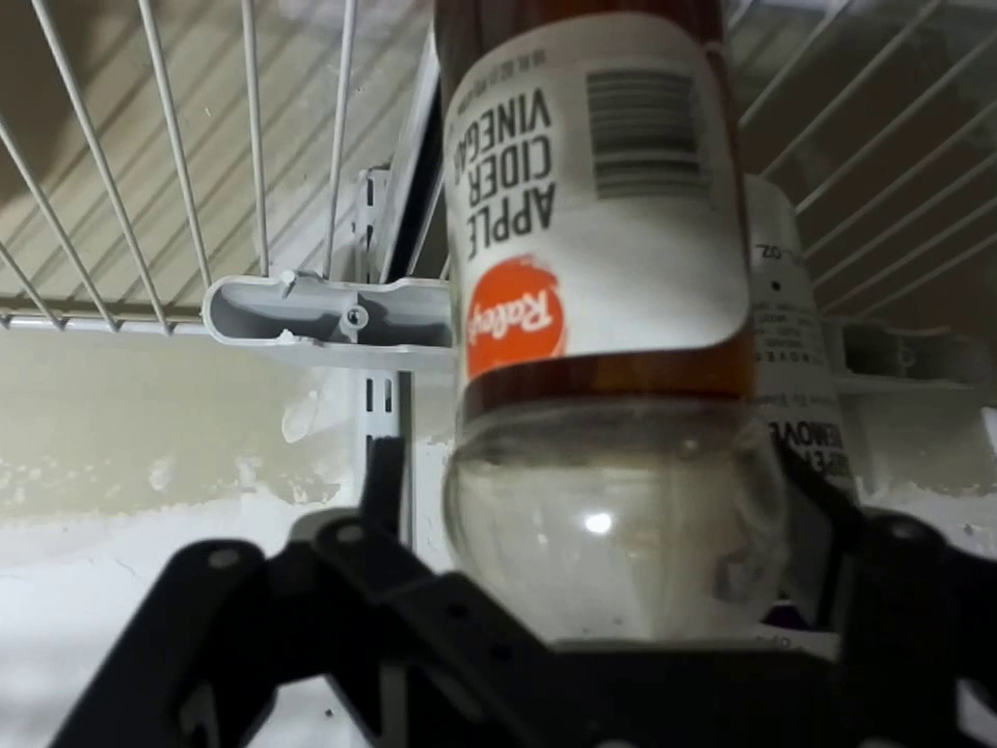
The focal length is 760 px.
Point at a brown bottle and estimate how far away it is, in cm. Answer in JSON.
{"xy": [614, 481], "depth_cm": 12.4}
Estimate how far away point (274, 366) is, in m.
0.417
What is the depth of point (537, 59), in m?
0.139
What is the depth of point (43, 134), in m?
0.433
